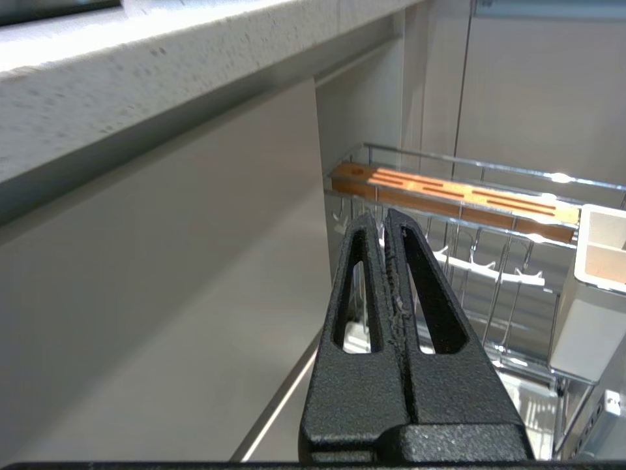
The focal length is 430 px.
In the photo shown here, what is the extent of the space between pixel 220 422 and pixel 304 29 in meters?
0.374

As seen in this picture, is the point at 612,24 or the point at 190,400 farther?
the point at 612,24

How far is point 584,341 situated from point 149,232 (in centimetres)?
48.4

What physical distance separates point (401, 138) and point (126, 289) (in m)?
0.559

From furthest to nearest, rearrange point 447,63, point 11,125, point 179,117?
point 447,63, point 179,117, point 11,125

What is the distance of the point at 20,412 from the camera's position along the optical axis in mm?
249

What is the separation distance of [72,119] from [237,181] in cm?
16.2

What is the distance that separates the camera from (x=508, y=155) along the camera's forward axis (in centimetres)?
72.0

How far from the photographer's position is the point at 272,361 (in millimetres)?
491

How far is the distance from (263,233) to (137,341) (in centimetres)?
14.9

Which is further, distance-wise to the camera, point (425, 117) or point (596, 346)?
point (425, 117)

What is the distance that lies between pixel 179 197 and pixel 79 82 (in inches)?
4.43

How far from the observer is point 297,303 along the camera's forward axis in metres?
0.506

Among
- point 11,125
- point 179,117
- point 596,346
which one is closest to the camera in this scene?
point 11,125

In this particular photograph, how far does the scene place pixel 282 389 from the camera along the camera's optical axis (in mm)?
542

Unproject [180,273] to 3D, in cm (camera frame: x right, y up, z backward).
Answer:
(-9.9, -2.9, -32.6)

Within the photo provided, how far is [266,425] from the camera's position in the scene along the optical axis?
52.1 cm

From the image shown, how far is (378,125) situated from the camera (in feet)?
2.409

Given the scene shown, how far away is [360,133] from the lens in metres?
0.756

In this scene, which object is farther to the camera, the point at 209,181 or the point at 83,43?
the point at 209,181

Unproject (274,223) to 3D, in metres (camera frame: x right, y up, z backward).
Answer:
(-0.038, 0.011, -0.422)

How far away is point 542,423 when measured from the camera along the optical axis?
0.708 m

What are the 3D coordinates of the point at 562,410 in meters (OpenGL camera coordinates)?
(0.430, -0.303, -0.698)
